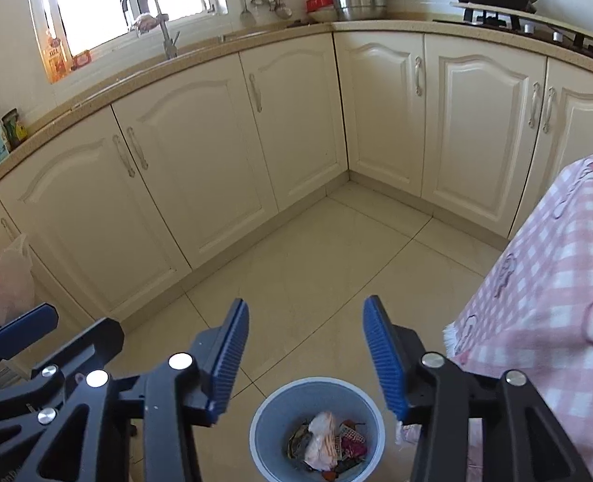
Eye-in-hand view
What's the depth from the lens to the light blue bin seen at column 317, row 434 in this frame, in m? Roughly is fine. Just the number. 0.57
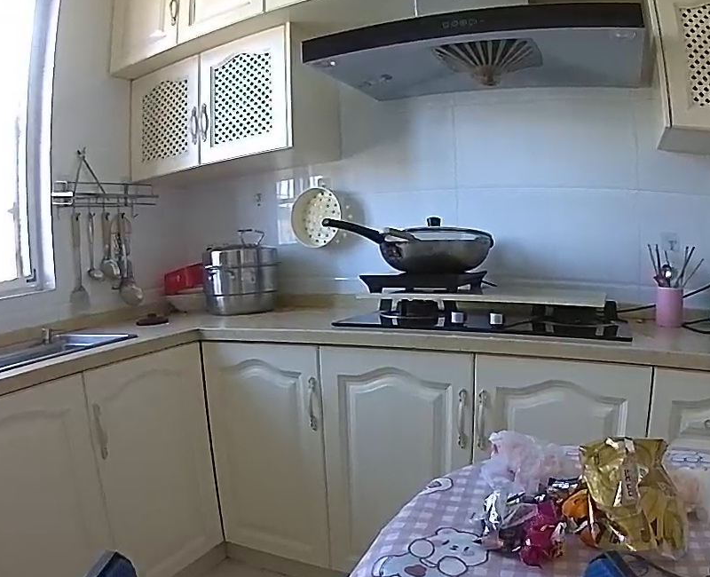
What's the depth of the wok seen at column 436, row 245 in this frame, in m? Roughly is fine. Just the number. 1.49
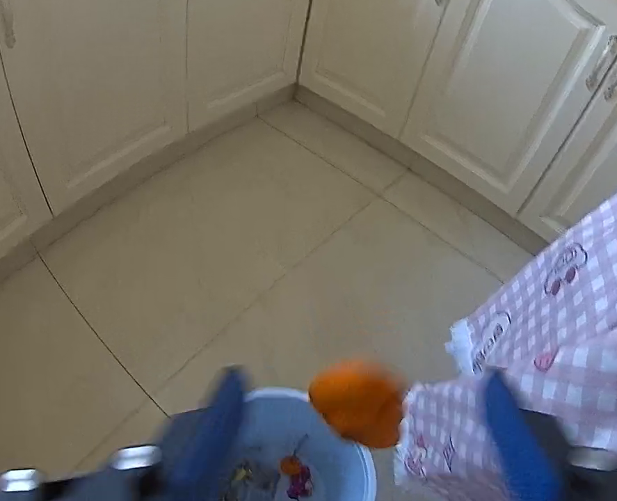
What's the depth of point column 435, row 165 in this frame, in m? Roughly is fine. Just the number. 1.19
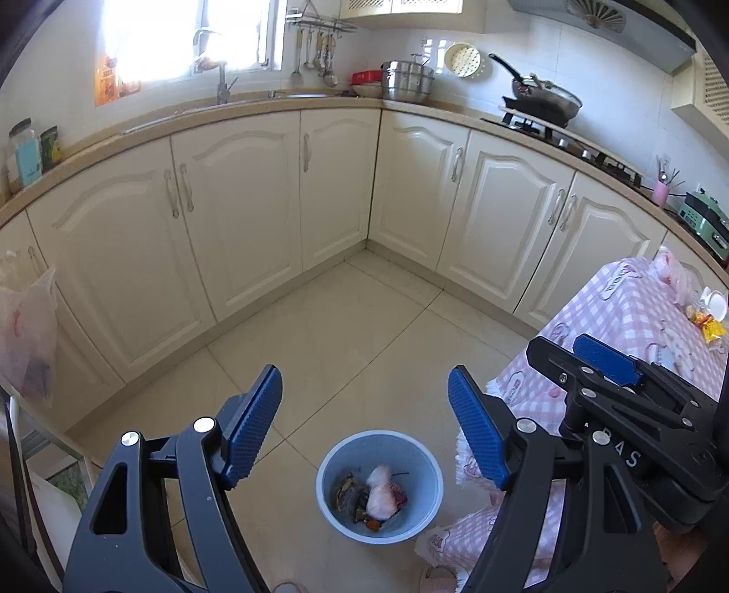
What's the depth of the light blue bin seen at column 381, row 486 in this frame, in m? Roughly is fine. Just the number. 0.61
